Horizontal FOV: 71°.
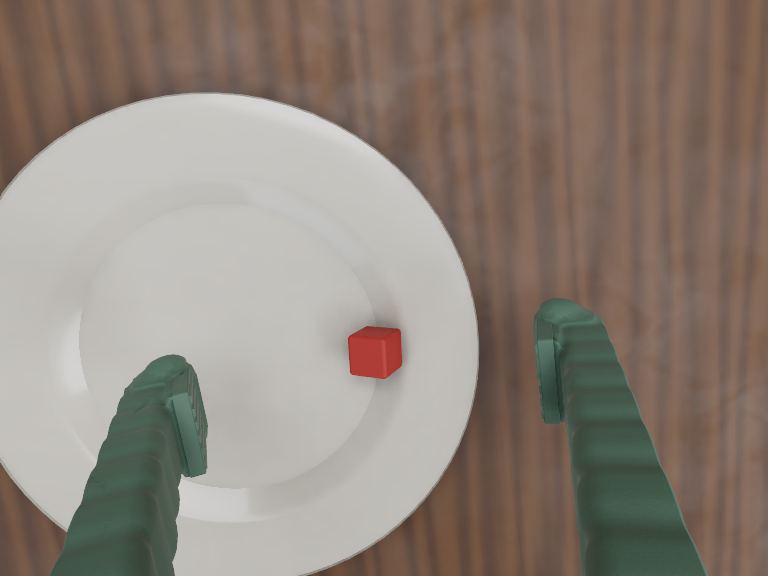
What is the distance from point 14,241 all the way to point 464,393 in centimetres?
23.5

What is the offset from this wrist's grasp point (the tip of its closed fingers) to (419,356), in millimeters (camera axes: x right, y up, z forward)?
(25, 0, 45)

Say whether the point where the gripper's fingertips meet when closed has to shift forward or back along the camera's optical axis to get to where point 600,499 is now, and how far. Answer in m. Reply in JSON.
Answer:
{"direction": "back", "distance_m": 0.130}

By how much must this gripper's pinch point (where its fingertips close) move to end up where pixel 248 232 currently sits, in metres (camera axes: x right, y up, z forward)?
(-0.062, 0.064, 0.041)

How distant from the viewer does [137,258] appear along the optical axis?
0.273m

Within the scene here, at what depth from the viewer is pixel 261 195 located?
0.863 ft

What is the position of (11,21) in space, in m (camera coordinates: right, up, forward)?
(-0.177, 0.127, 0.254)

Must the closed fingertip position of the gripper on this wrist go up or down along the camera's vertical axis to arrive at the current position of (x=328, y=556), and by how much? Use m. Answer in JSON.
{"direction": "down", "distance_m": 0.113}

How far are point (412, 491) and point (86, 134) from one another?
0.241m

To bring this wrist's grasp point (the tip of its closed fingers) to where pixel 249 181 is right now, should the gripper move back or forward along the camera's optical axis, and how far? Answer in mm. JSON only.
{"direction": "forward", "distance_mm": 27}

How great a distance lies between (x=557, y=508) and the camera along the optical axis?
0.313 m

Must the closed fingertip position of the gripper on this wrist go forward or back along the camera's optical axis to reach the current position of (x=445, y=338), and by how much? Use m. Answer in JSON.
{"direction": "forward", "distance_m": 0.042}

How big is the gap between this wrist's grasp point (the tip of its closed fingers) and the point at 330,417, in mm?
74

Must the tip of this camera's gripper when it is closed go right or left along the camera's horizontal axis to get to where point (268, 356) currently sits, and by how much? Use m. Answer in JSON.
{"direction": "left", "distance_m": 0.055}

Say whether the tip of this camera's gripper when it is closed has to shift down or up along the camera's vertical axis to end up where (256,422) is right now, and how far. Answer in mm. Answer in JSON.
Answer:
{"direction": "down", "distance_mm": 38}

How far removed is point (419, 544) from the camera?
1.033 ft

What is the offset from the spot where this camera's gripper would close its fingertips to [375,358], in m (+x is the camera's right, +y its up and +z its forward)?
(0.002, 0.001, 0.029)

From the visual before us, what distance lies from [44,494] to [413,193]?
0.250 meters

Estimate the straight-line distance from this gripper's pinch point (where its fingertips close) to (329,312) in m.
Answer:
0.059

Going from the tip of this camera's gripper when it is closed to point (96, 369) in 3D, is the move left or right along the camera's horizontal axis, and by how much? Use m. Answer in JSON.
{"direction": "left", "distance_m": 0.146}
